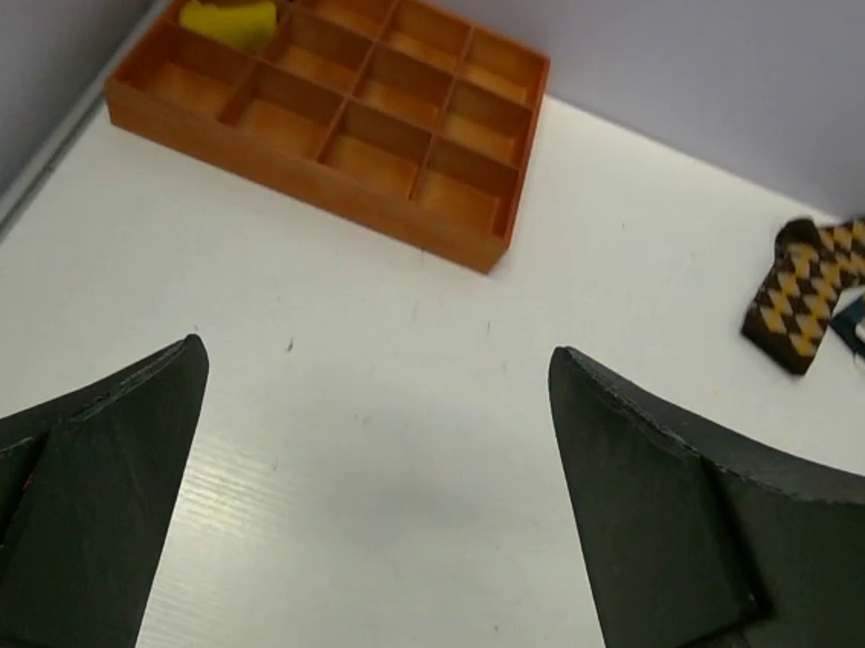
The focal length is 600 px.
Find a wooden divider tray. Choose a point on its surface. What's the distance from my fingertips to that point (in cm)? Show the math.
Where the fingertips would meet: pixel (376, 357), depth: about 14.9 cm
Wooden divider tray: pixel (286, 113), depth: about 54.8 cm
Forward = object depth - fingertip depth = 54.8 - 14.9 = 39.9 cm
Right of the fingertips: about -9.9 cm
Down from the fingertips: about -17.6 cm
Total distance = sqrt(forward^2 + right^2 + down^2) = sqrt(39.9^2 + (-9.9)^2 + (-17.6)^2) = 44.7 cm
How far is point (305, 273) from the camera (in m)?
0.485
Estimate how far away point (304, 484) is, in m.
0.408
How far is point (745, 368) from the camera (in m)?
0.564
